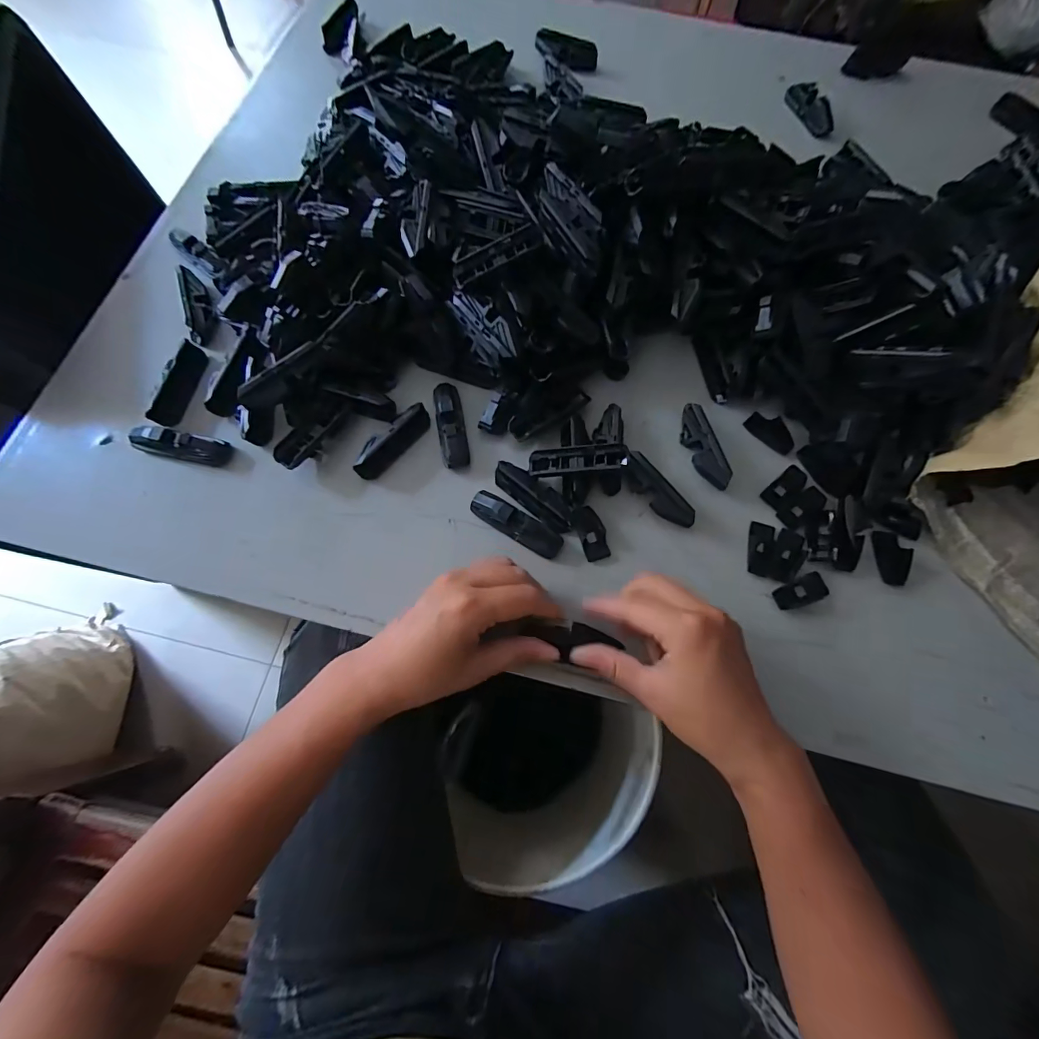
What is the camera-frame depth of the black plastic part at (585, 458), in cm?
32.9
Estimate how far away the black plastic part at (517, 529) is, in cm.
32.8
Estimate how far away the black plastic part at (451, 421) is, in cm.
35.1
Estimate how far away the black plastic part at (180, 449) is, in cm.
33.6
